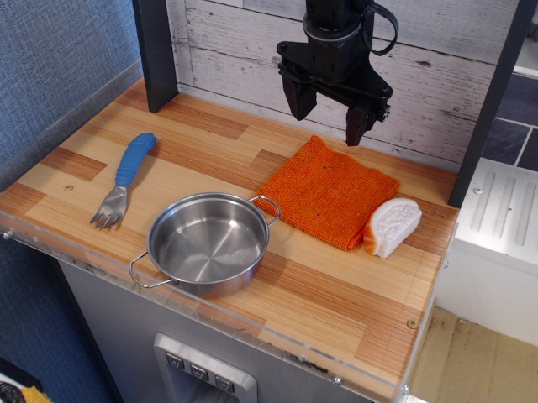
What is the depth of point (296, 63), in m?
0.400
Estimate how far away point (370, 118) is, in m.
0.399
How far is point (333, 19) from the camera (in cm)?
33.7
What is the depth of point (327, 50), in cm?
36.2
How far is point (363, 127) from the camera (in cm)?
39.8
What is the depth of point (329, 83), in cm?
38.6
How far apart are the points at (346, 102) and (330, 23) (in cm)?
7.7
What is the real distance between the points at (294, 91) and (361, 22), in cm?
8.3
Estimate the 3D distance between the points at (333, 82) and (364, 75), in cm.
2.4
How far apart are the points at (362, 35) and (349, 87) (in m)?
0.038
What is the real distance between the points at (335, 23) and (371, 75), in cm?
6.0
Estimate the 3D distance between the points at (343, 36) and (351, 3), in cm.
2.1
